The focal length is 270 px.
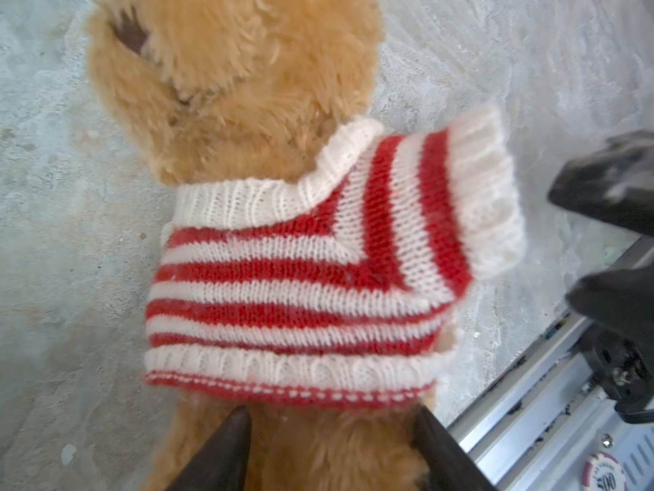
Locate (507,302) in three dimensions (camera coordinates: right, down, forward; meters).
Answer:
(0.151, 0.045, 0.227)

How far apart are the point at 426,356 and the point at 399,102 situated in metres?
0.22

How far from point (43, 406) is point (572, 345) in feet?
1.24

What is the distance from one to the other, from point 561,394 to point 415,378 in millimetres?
236

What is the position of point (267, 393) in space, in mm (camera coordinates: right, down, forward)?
(-18, 43, 82)

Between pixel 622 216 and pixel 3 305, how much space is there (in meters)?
0.28

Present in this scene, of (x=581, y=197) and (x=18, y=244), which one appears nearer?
(x=581, y=197)

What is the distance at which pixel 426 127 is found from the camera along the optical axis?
0.796ft

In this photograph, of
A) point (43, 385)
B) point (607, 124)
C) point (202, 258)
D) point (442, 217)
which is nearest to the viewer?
point (442, 217)

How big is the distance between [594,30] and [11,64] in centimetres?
53.2

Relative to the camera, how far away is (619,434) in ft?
0.72

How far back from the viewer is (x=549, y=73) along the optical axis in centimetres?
29.3

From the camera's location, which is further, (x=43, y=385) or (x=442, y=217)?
(x=43, y=385)

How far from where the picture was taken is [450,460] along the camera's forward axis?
6.3 centimetres

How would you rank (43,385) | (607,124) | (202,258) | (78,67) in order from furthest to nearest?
(607,124) → (78,67) → (43,385) → (202,258)

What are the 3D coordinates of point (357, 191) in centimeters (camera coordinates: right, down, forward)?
(0.9, -1.4, 7.9)

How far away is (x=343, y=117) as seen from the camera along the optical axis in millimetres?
100

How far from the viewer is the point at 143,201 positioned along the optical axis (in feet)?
0.58

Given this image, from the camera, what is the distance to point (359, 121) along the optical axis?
0.309 ft

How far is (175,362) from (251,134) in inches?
3.17

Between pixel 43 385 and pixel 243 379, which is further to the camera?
pixel 43 385

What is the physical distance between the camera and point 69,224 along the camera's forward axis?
166 millimetres

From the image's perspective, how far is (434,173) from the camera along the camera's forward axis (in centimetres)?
7.3
